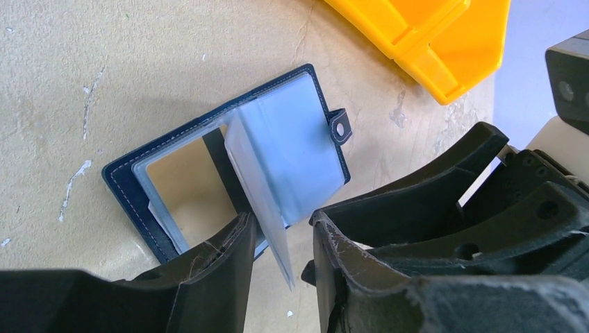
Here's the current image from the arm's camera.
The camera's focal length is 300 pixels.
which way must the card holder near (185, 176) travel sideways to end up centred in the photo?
Right.
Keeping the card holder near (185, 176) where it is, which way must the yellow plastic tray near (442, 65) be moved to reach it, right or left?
Left.
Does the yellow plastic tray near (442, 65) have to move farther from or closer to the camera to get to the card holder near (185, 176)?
Closer.
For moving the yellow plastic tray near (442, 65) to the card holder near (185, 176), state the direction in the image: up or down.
Down.
